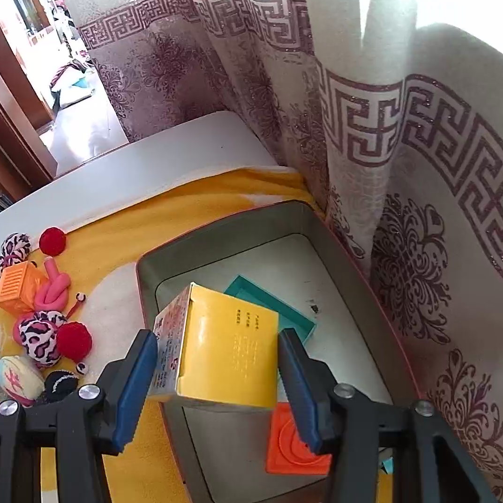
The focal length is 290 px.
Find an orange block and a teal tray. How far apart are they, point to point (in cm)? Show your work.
Orange block: pixel (19, 283), depth ≈ 29.8 cm
Teal tray: pixel (245, 289), depth ≈ 26.9 cm
Gap in the image plane ≈ 27.3 cm
Depth gap = 29.8 - 26.9 = 2.9 cm
Straight-line distance = √(gap in the image plane² + depth gap²) = √(27.3² + 2.9²) = 27.5 cm
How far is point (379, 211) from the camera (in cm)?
16.0
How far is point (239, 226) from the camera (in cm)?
28.1
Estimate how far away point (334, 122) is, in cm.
12.9
